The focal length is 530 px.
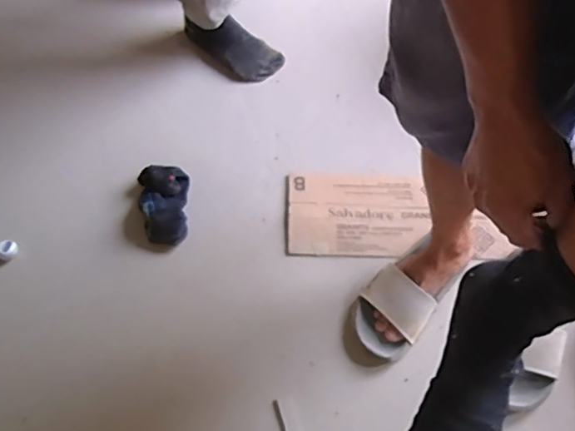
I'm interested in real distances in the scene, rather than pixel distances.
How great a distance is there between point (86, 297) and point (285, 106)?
541 millimetres

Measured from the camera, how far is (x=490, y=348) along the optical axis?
509 mm

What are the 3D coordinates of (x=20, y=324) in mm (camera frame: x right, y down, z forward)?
(-462, 189, 888)

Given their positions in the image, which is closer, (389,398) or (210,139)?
(389,398)

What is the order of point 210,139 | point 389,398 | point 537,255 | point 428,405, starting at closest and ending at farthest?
point 537,255 → point 428,405 → point 389,398 → point 210,139

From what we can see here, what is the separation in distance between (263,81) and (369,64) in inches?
9.17

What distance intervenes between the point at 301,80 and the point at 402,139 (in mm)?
248

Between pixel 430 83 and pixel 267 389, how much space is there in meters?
0.525

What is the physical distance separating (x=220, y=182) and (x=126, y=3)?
599mm

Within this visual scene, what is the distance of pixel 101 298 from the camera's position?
88.4cm

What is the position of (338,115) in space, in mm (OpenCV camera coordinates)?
(101, -202, 1070)

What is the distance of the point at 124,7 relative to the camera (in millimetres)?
1273

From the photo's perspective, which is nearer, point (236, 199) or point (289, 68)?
point (236, 199)

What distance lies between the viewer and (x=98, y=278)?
0.901m

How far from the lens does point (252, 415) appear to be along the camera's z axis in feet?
2.656

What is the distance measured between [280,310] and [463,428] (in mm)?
400

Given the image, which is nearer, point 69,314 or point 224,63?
point 69,314

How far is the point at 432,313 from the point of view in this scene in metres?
0.873

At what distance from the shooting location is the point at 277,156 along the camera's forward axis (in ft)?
3.412

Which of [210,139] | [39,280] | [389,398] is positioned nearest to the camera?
[389,398]

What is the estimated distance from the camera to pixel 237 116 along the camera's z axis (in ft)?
3.556

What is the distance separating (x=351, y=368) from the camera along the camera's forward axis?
83.7 centimetres

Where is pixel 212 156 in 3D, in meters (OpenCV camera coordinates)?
(-0.149, -0.118, 1.038)
